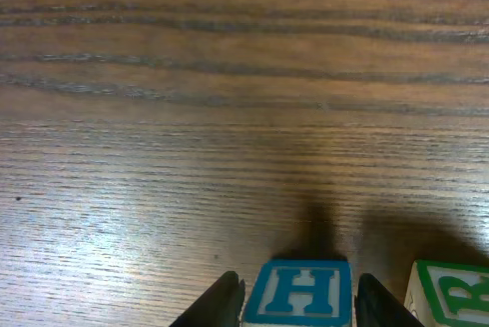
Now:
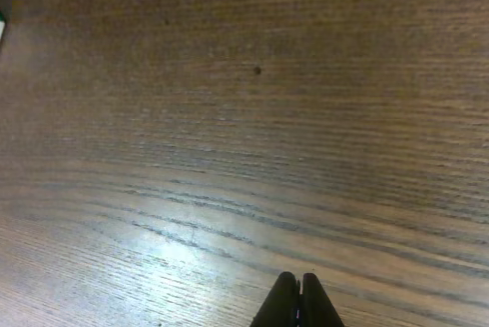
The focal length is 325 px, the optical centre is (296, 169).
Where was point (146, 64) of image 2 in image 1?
out of view
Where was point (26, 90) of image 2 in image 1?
out of view
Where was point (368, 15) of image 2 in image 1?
out of view
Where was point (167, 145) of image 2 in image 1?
out of view
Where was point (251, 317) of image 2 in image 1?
[184, 175]
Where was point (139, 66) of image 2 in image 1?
out of view
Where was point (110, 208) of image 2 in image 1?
out of view
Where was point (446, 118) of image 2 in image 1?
out of view
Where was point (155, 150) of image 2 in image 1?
out of view
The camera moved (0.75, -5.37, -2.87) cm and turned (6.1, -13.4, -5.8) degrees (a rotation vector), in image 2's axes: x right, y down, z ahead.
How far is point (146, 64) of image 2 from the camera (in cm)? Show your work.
Match in image 1: out of view, so can't triangulate
Estimated depth ≈ 14.0 cm
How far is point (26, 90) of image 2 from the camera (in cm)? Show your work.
Match in image 1: out of view, so can't triangulate
Estimated depth ≈ 17.4 cm
